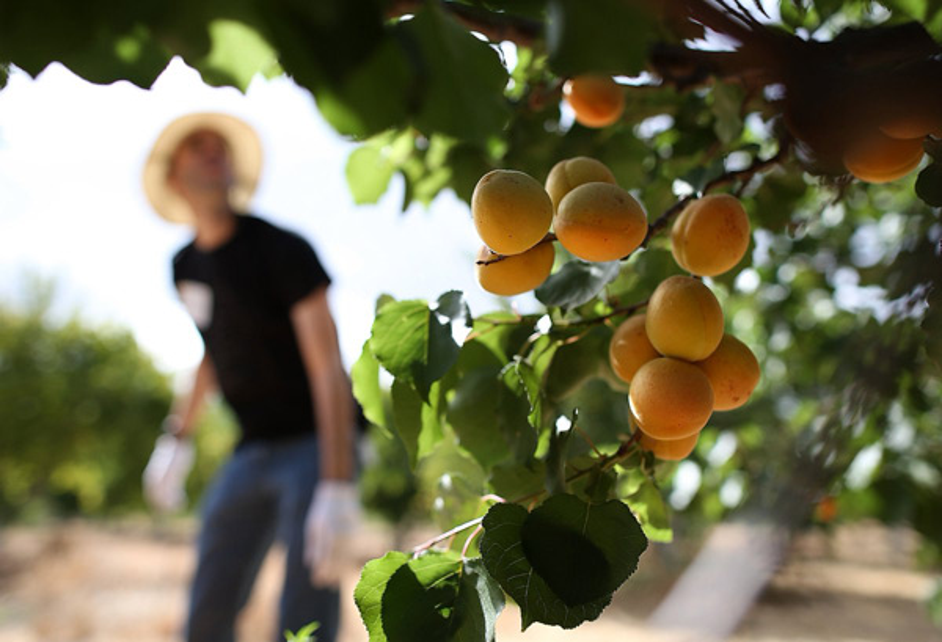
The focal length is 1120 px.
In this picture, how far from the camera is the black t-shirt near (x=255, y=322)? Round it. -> 2.5 metres
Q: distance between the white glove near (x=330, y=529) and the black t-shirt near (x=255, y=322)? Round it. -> 0.5 metres
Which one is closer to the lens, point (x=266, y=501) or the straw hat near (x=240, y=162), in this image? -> Point (x=266, y=501)
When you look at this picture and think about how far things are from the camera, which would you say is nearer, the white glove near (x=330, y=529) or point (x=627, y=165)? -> Point (x=627, y=165)
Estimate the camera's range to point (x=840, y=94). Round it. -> 1.2 metres
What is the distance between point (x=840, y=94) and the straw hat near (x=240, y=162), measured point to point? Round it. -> 2.3 metres
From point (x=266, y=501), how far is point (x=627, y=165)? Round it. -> 1.2 metres
